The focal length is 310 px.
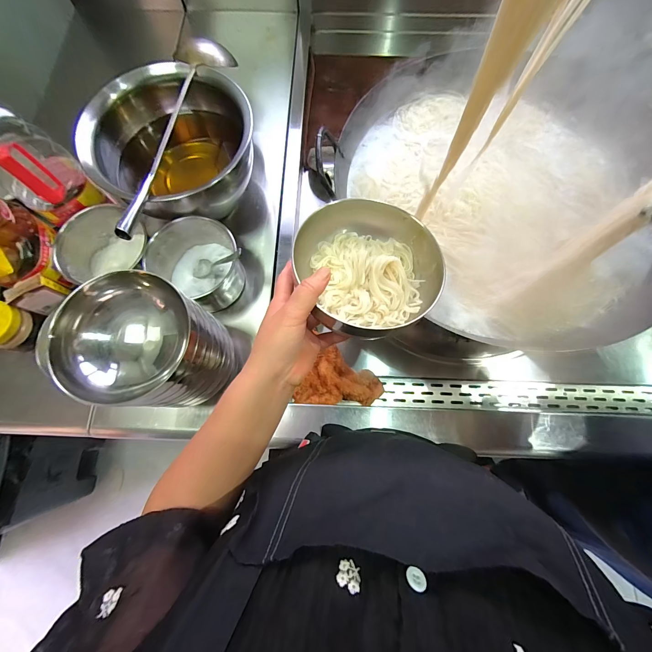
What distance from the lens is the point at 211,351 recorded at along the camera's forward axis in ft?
1.718

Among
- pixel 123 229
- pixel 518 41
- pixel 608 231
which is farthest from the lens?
pixel 123 229

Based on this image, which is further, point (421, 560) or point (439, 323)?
point (439, 323)

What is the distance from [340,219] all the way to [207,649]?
34.1 cm

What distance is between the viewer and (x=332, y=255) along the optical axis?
0.352 metres

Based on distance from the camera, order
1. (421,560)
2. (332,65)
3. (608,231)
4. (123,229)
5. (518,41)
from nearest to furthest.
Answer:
(421,560)
(518,41)
(608,231)
(123,229)
(332,65)

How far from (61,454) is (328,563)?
3.865 feet

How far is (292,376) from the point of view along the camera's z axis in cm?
28.4

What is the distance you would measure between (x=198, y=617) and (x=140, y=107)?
0.688 metres

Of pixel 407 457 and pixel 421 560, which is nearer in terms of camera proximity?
pixel 421 560

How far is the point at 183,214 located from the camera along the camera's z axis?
552 mm

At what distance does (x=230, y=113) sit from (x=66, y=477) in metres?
1.221

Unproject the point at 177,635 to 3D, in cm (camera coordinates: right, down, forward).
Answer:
(-7.8, 16.3, 16.2)

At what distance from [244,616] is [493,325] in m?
0.427

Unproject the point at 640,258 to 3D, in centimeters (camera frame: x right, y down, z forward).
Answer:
(47.2, -10.2, 45.9)

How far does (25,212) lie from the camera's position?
49.3 centimetres

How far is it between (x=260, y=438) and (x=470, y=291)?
0.357 metres

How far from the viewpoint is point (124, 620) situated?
184 mm

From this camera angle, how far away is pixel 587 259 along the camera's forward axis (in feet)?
1.199

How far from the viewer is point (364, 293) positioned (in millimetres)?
341

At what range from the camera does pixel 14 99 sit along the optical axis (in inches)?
39.24

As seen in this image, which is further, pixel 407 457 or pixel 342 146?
pixel 342 146

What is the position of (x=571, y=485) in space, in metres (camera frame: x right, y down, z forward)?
(0.499, 0.324, 0.623)
